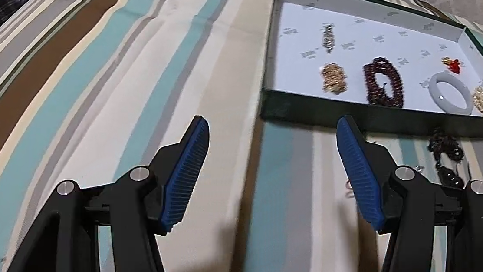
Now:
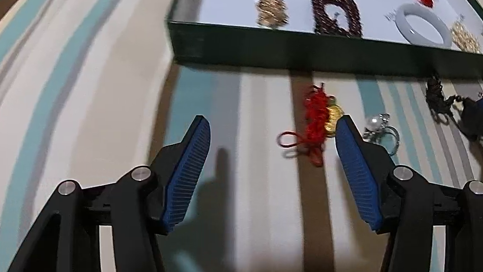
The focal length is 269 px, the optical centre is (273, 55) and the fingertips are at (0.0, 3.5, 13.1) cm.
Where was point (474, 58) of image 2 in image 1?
out of view
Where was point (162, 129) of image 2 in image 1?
[253, 177]
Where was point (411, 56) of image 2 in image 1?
[441, 122]
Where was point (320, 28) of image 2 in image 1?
[372, 97]
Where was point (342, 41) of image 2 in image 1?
[390, 111]
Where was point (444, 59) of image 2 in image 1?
[465, 121]
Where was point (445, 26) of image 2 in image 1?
[468, 92]
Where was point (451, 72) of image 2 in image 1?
[471, 132]
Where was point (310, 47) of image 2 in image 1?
[365, 114]
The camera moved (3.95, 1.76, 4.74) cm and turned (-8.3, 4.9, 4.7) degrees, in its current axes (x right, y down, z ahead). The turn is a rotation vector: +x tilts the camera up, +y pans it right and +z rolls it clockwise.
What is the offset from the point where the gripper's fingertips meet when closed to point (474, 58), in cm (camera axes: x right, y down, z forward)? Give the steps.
Match in image 1: out of view, so can't triangulate
Depth ≈ 18.7 cm
Right of the camera ≈ 17.6 cm
Down from the camera ≈ 0.3 cm
Offset = (right, down, depth) - fingertips = (17.6, 0.3, 18.7) - (0.0, 3.5, 13.1) = (17.6, -3.2, 5.6) cm
Between the fingers? no
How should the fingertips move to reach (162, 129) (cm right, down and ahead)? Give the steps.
Match in image 1: (253, 177)
Lens distortion: too large to triangulate
Depth ≈ 13.9 cm
Right of the camera ≈ -6.3 cm
Down from the camera ≈ 4.2 cm
Offset = (right, down, depth) - fingertips = (-6.3, 4.2, 13.9) - (0.0, 3.5, 13.1) = (-6.3, 0.7, 0.8) cm
Between the fingers? no
